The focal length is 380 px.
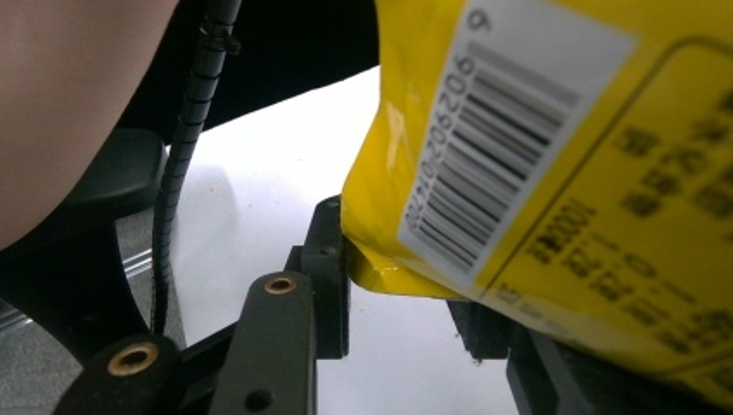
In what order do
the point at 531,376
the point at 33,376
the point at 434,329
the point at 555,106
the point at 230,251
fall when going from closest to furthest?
the point at 555,106
the point at 531,376
the point at 434,329
the point at 230,251
the point at 33,376

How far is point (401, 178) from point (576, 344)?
0.129 feet

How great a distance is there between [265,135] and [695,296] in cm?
35.4

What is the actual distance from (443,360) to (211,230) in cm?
19.3

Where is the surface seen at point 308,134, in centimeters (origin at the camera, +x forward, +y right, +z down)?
(35.5, -5.4, -6.9)

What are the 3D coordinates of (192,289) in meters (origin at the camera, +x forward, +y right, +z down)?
(0.252, -0.116, 0.056)

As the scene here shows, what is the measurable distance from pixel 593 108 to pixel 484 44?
0.014m

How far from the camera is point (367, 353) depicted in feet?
0.670

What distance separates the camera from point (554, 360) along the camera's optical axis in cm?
6.2

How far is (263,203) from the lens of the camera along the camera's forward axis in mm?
299

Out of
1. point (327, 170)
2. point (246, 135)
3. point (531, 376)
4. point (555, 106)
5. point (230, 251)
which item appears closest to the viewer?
point (555, 106)

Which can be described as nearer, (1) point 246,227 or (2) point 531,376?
(2) point 531,376

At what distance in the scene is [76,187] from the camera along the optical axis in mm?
220

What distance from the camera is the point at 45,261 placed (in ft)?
0.825

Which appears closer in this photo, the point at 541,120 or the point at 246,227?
the point at 541,120

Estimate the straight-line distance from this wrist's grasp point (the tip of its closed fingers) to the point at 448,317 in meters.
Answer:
0.120

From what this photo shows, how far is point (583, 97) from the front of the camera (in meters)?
0.040

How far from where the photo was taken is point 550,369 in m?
0.062

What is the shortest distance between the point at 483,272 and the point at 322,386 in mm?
163

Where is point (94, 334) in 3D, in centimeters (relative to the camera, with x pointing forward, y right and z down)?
(31.0, -22.6, 10.6)

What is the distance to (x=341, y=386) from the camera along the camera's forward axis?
194 millimetres

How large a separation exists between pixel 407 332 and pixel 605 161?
0.603ft

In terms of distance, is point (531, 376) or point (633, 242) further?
point (531, 376)

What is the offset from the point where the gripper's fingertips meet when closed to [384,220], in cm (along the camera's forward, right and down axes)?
(-3.6, -0.5, -0.4)

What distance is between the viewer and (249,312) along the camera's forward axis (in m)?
0.068

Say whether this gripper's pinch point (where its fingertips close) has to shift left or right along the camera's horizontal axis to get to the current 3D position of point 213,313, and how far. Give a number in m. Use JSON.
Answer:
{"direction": "left", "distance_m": 0.105}

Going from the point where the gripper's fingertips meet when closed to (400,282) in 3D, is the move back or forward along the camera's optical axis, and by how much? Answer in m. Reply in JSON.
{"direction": "back", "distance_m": 0.027}
